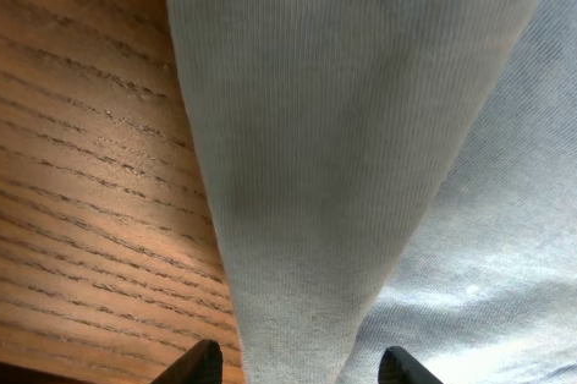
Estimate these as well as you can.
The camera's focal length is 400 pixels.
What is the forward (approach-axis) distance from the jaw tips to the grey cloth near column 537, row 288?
2.9 cm
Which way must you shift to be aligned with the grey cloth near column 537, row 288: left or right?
right
